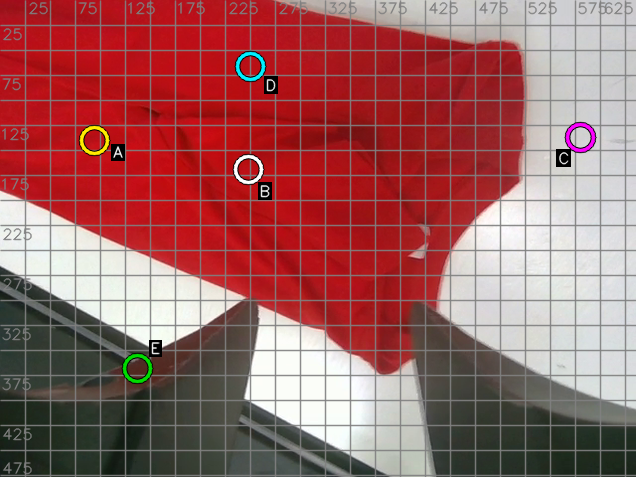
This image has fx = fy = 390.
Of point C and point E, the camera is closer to point E.
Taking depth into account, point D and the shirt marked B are 7.5 cm apart.
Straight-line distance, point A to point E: 31.4 cm.
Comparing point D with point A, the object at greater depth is point A.
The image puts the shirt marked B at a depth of 30.4 cm.
